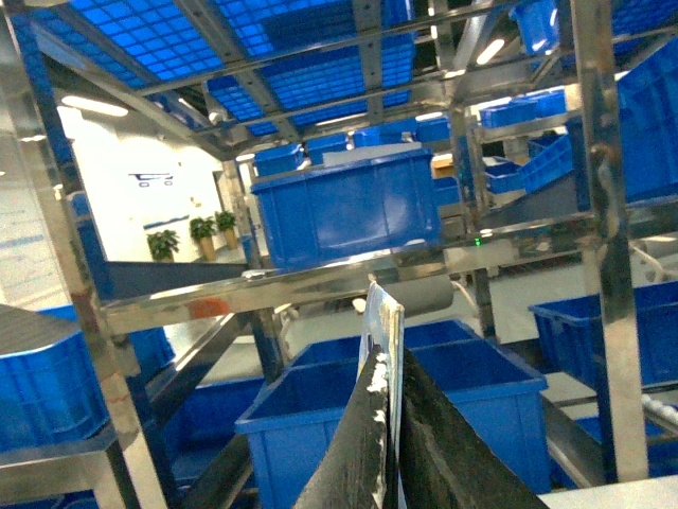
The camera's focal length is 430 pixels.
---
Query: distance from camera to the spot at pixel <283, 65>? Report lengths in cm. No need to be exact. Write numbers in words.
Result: eighty-four centimetres
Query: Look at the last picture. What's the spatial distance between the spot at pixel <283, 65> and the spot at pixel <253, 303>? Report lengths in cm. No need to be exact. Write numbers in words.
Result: fifty-three centimetres
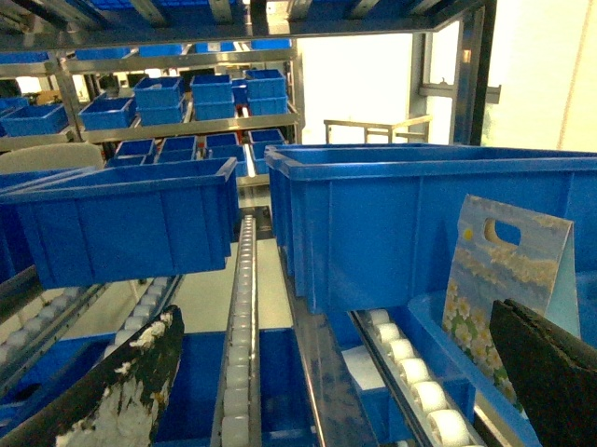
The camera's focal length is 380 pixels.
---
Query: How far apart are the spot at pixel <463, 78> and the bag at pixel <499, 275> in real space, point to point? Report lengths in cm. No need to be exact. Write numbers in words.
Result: seventy centimetres
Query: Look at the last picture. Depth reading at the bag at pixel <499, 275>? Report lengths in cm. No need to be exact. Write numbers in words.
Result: thirty-one centimetres
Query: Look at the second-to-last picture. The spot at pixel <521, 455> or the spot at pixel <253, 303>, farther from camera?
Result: the spot at pixel <521, 455>
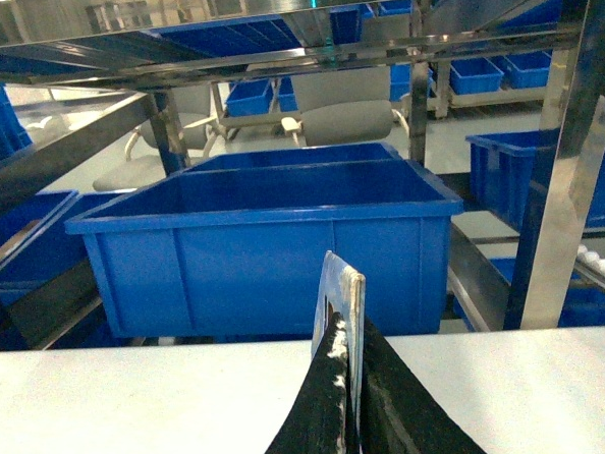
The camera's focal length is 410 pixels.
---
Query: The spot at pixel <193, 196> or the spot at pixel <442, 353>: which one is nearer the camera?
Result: the spot at pixel <442, 353>
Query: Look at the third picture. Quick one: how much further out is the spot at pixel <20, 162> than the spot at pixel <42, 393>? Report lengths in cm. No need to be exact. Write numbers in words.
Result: twenty-three centimetres
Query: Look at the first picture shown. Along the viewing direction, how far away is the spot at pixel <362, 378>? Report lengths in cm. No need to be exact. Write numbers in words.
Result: eight centimetres
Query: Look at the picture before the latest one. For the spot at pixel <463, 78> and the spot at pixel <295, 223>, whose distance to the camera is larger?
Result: the spot at pixel <463, 78>
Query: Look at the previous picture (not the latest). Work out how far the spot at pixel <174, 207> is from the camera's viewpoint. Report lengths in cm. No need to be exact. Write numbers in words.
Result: sixty-two centimetres
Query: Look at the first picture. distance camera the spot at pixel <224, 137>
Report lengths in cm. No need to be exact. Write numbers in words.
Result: one hundred fifteen centimetres
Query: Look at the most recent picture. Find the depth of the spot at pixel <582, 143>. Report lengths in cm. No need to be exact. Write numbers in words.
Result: thirty-three centimetres
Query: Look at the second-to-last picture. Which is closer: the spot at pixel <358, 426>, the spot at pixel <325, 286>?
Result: the spot at pixel <358, 426>
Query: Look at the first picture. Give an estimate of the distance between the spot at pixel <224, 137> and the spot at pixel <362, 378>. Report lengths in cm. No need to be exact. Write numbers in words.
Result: one hundred eighteen centimetres
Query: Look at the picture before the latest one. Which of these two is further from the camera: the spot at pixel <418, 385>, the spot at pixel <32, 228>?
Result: the spot at pixel <32, 228>
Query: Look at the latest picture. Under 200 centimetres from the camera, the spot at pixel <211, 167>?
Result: yes
